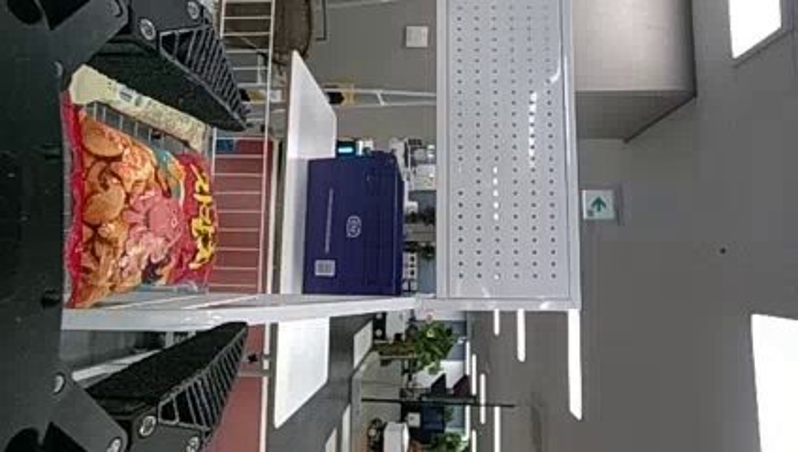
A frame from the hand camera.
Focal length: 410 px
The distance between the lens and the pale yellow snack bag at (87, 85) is 35.7 cm.
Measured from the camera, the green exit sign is 311.6 cm away.
